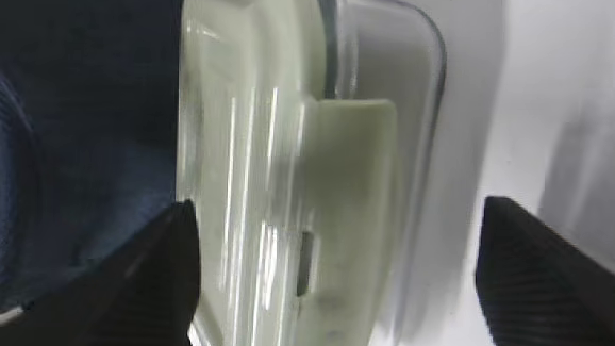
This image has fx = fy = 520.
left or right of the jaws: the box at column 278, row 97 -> Compared with the jaws, the box at column 278, row 97 is off to the left.
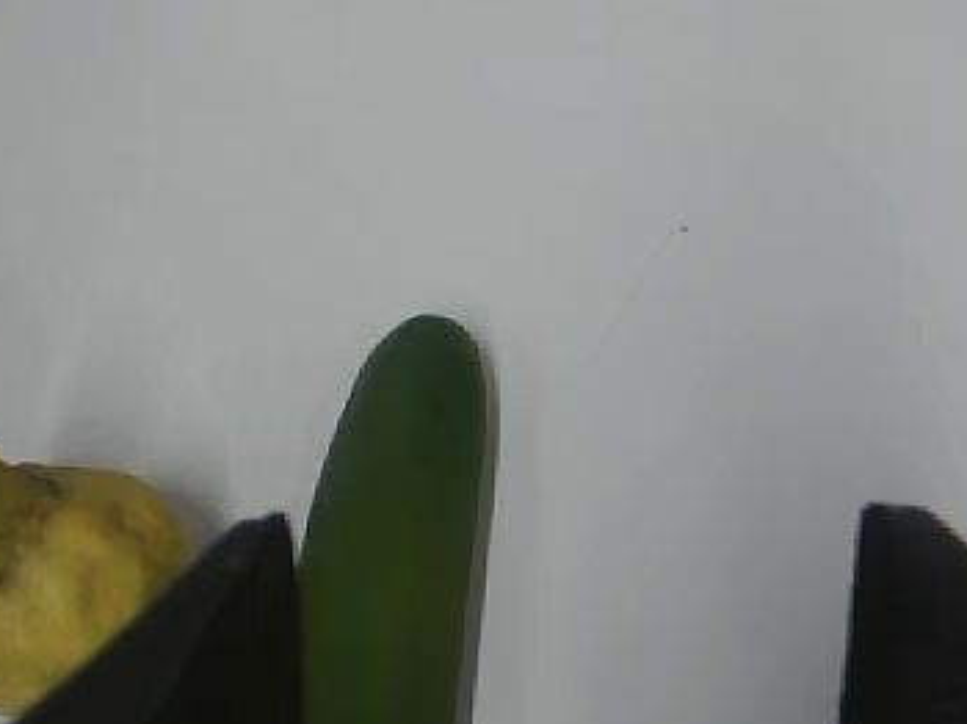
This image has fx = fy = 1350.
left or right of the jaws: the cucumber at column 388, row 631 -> Compared with the jaws, the cucumber at column 388, row 631 is off to the left.
